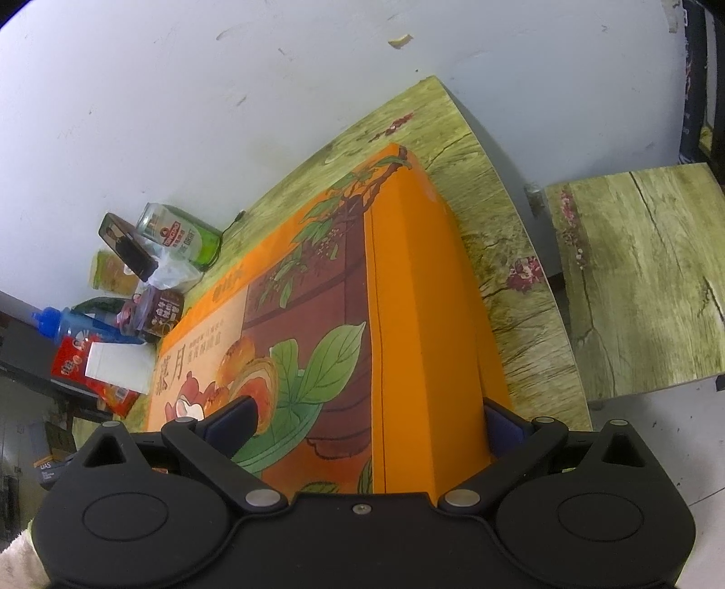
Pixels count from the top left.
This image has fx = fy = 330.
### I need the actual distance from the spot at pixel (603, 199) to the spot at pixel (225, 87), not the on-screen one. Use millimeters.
637 mm

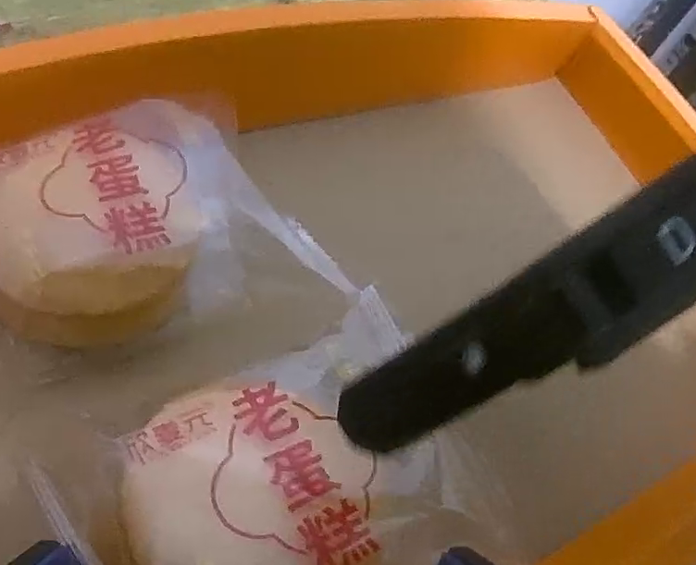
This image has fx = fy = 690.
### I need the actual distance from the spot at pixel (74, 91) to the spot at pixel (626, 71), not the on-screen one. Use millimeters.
278 mm

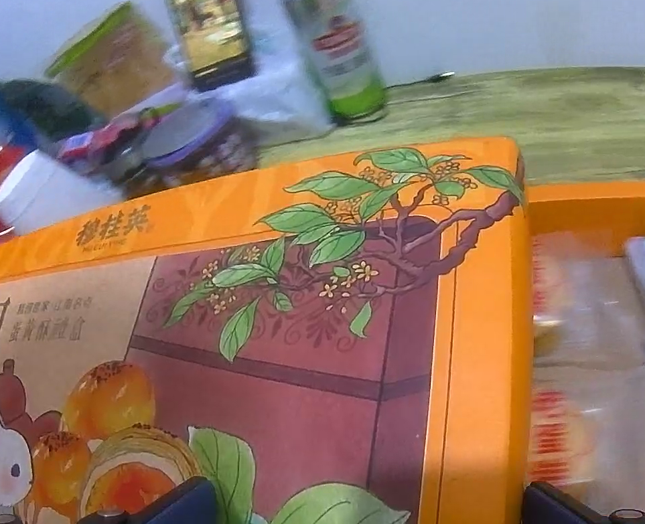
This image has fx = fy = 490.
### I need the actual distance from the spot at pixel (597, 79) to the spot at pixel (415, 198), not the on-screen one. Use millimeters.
417 mm

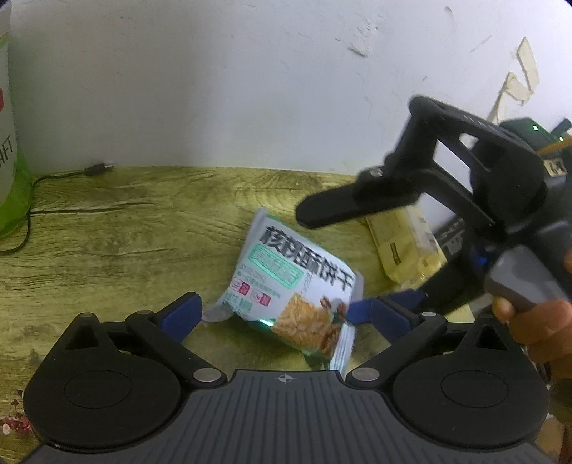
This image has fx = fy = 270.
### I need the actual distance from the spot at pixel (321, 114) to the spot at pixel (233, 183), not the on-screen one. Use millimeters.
103 mm

